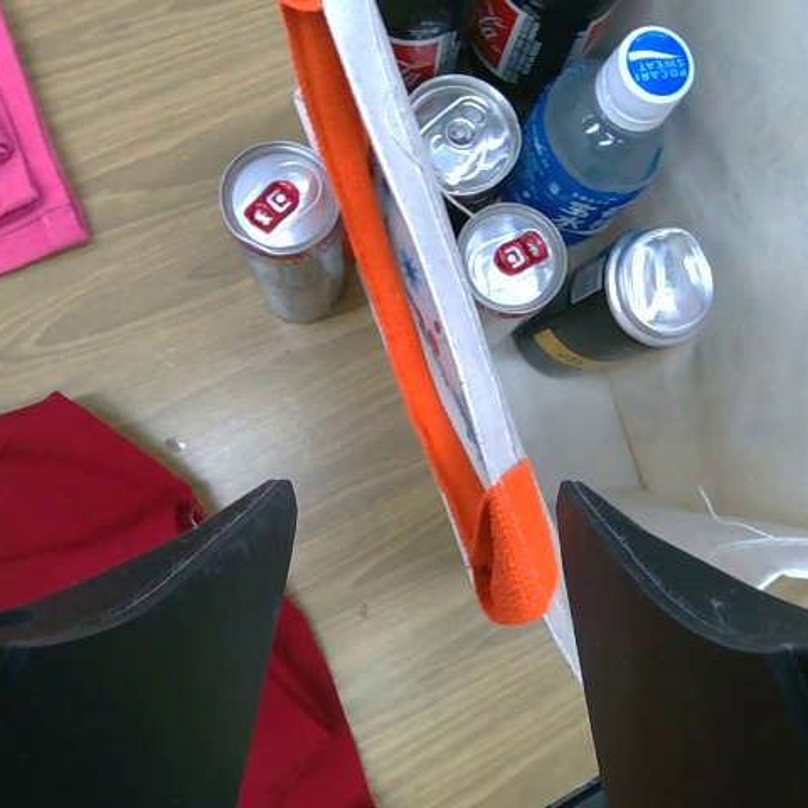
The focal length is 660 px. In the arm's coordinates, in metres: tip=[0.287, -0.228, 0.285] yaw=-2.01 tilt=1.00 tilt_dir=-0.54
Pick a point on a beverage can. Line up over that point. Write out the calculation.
Beverage can: pixel (276, 201)
Spot straight below the gripper: (372, 493)
Error right in the picture: about -0.049 m
Error up in the picture: about 0.125 m
Picture right, in the arm's axes = (cos(yaw), sin(yaw)) = (cos(-2.01), sin(-2.01)) = (-0.425, -0.905)
Picture up, in the arm's axes = (-sin(yaw), cos(yaw)) = (0.905, -0.425)
Move = error right * picture right + error up * picture up = -0.049 * (-0.425, -0.905) + 0.125 * (0.905, -0.425) = (0.134, -0.009) m
Goal = tip + move = (0.287, -0.228) + (0.134, -0.009) = (0.421, -0.237) m
Length of the move = sqrt(0.134^2 + (-0.009)^2) = 0.134 m
Lined up to begin with (within 0.02 m)? 0.134 >= 0.02, so no
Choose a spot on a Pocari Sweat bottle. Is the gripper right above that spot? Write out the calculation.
Pocari Sweat bottle: pixel (591, 133)
Spot straight below the gripper: (372, 493)
Error right in the picture: about 0.078 m
Error up in the picture: about 0.144 m
Picture right, in the arm's axes = (cos(yaw), sin(yaw)) = (cos(-2.01), sin(-2.01)) = (-0.425, -0.905)
Picture up, in the arm's axes = (-sin(yaw), cos(yaw)) = (0.905, -0.425)
Move = error right * picture right + error up * picture up = 0.078 * (-0.425, -0.905) + 0.144 * (0.905, -0.425) = (0.097, -0.132) m
Goal = tip + move = (0.287, -0.228) + (0.097, -0.132) = (0.384, -0.360) m
Length of the move = sqrt(0.097^2 + (-0.132)^2) = 0.164 m
Lined up (within 0.02 m)? 0.164 >= 0.02, so no
